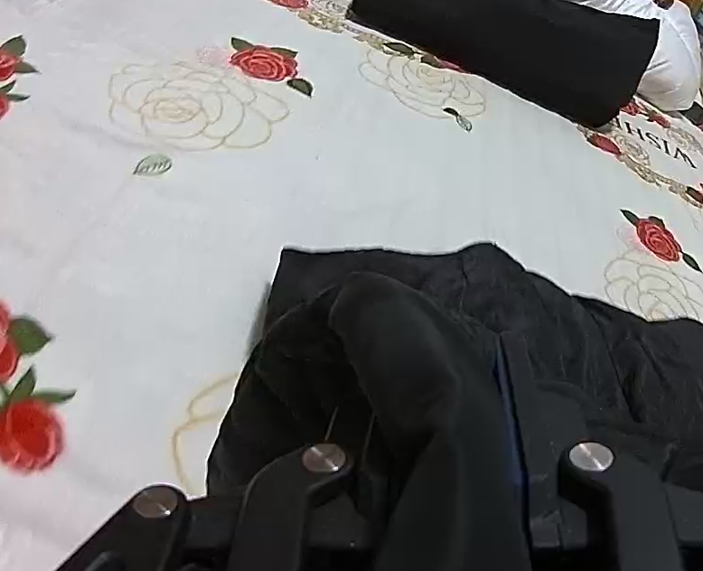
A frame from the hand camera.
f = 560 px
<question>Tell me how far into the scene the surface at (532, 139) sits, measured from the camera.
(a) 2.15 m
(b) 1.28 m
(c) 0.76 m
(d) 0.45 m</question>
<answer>(c) 0.76 m</answer>
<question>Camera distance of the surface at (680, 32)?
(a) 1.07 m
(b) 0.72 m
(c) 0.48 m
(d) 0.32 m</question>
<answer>(a) 1.07 m</answer>
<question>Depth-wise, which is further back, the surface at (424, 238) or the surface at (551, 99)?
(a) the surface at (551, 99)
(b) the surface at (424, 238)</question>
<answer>(a) the surface at (551, 99)</answer>
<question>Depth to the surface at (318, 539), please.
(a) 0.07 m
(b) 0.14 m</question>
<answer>(a) 0.07 m</answer>
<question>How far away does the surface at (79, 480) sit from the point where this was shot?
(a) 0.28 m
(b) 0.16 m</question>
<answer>(a) 0.28 m</answer>
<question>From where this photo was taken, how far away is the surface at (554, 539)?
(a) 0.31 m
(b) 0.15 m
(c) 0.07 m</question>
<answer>(c) 0.07 m</answer>
